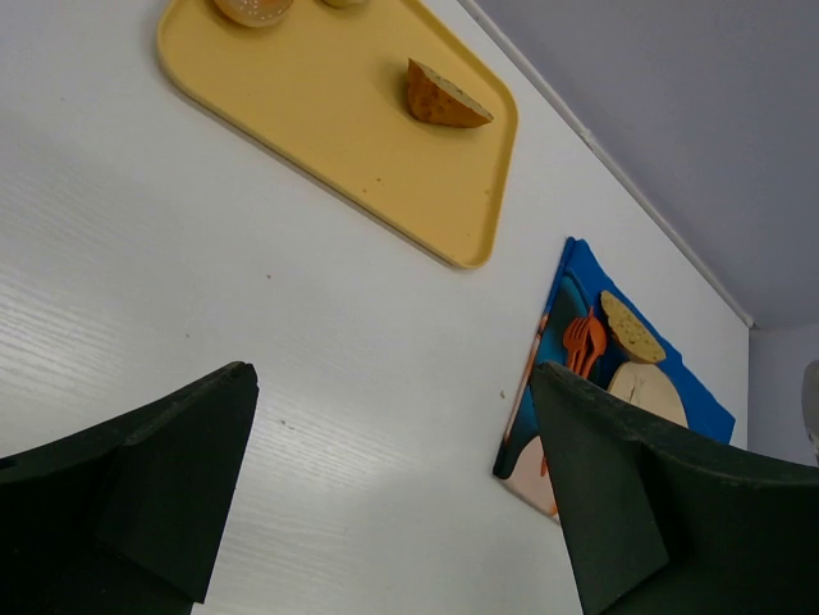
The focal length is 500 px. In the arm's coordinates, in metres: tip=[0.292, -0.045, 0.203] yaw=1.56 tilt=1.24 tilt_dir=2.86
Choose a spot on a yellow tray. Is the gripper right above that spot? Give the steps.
Yellow tray: pixel (311, 83)
Spot straight below the gripper: (205, 408)
Gap right in the image: about 0.051 m
Gap up in the image: about 0.246 m
Image right, in the arm's axes = (cos(yaw), sin(yaw)) = (cos(1.56), sin(1.56)) = (0.011, 1.000)
Image up, in the arm's axes = (-sin(yaw), cos(yaw)) = (-1.000, 0.011)
Move = gap right * image right + gap up * image up = 0.051 * (0.011, 1.000) + 0.246 * (-1.000, 0.011) = (-0.245, 0.054) m
New position = tip + move = (0.292, -0.045) + (-0.245, 0.054) = (0.047, 0.009) m
Distance to move = sqrt((-0.245)^2 + 0.054^2) = 0.251 m
Lined up (within 0.02 m)? 0.251 >= 0.02, so no
